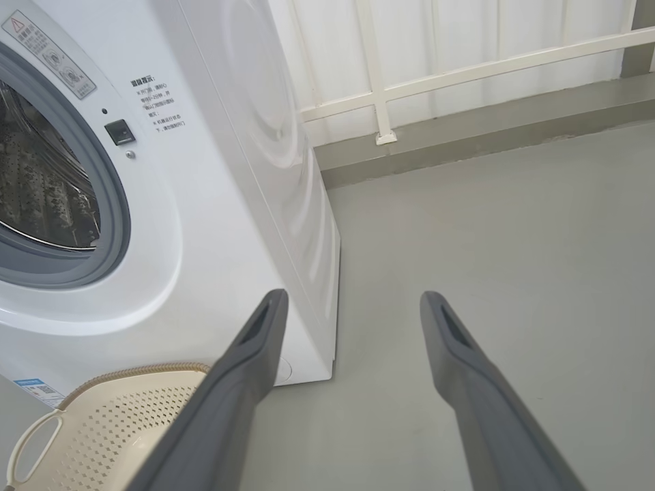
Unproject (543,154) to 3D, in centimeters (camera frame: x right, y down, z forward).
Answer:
(62.2, -26.2, 92.0)

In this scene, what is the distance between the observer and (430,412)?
1.492ft

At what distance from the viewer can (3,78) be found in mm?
295

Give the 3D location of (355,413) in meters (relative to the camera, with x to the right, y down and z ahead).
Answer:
(0.041, 0.249, 0.489)

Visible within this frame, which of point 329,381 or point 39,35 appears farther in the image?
point 329,381

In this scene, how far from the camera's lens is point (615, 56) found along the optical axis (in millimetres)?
974

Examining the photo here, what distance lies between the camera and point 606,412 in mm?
383

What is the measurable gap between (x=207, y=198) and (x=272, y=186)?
0.328ft

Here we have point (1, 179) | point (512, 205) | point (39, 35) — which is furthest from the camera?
point (512, 205)

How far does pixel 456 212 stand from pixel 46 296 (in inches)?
31.90

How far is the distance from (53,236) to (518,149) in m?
1.14

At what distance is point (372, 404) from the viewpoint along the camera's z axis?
491mm

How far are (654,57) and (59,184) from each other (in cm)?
163.1

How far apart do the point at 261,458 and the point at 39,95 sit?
0.51m

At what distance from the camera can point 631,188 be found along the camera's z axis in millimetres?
687

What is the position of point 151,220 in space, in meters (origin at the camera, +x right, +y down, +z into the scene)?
(-0.199, -0.028, 0.384)

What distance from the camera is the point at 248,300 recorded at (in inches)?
16.80

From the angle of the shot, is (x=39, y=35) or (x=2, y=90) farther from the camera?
(x=2, y=90)

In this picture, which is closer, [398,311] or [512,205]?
[398,311]

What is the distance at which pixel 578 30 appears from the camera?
89.4cm

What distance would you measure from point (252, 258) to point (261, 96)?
21.4cm

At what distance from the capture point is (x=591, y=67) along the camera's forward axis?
993 mm

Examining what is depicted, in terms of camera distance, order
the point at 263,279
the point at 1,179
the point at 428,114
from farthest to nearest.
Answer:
the point at 428,114, the point at 1,179, the point at 263,279
